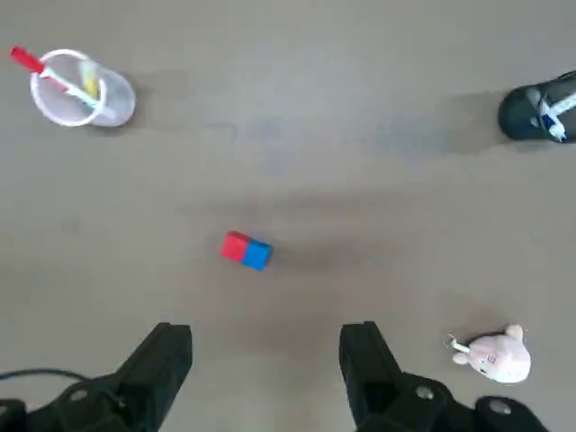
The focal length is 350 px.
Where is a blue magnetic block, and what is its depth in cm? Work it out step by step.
Pixel: (256, 256)
Edge pixels: (253, 268), (261, 242)
Span in pixels = sqrt((261 - 253)**2 + (268 - 242)**2) = 27 px
True span ~ 4.2 cm
Distance from the camera = focal length * true span / span in pixels = 350 * 4.2 / 27 = 54.4 cm
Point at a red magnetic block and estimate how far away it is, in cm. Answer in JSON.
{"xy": [235, 246], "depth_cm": 53.9}
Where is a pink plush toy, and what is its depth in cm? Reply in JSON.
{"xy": [499, 357], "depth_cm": 55.6}
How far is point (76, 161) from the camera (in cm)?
54.5
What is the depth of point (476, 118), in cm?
53.8
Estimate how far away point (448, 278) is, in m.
0.591
